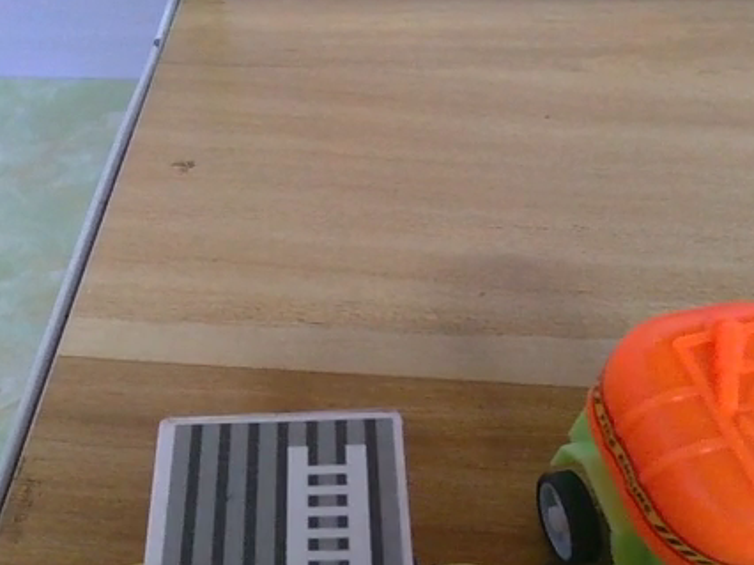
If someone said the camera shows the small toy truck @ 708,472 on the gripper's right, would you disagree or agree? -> agree
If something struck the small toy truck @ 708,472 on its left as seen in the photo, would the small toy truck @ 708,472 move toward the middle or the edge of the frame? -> the edge
